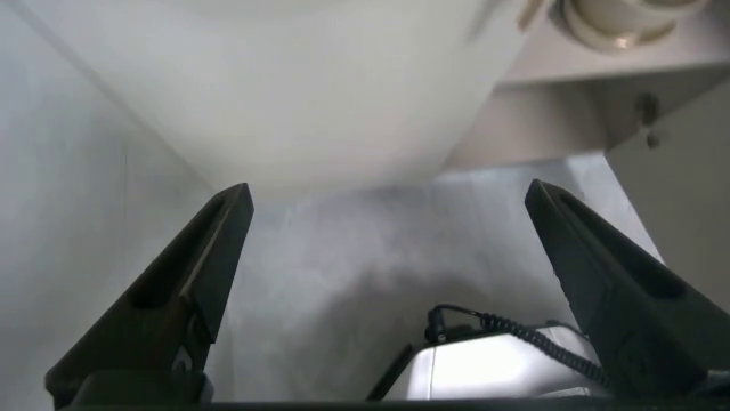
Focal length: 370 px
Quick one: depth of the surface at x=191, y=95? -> about 356 mm
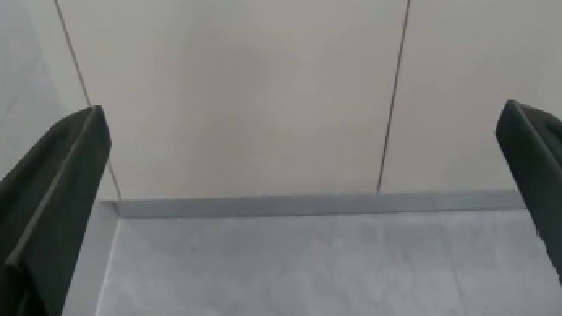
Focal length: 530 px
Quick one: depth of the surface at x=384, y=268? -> about 899 mm
